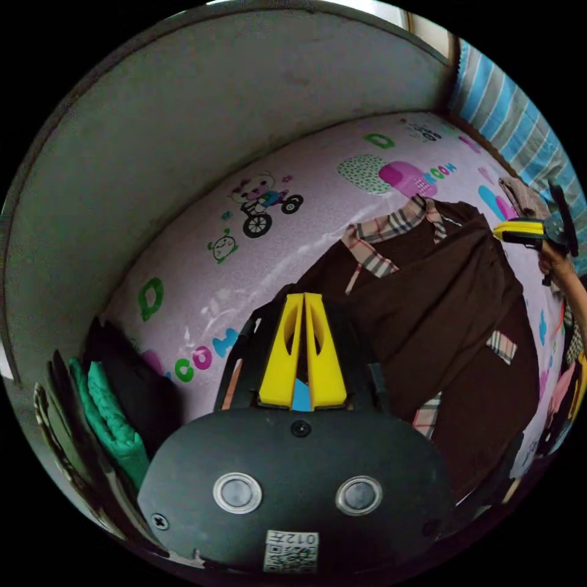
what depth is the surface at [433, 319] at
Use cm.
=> about 20.7cm
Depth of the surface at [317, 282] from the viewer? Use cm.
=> about 24.7cm
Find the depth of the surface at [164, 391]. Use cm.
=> about 19.2cm
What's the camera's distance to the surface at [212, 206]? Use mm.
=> about 336mm
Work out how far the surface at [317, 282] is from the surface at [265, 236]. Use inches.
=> about 5.0in
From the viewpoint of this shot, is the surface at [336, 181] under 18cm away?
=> no
